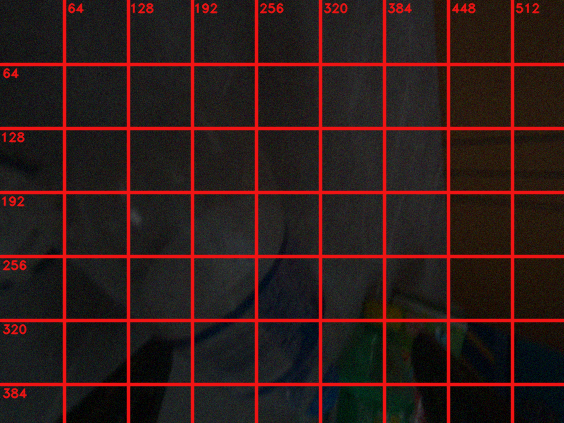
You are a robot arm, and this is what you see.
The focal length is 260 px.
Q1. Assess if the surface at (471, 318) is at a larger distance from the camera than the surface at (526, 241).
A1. Yes.

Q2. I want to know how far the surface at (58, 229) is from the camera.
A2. 0.090 meters.

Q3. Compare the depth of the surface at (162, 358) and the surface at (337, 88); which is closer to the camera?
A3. The surface at (162, 358).

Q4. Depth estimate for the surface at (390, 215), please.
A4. 0.239 meters.

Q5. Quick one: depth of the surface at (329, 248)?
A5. 0.186 meters.

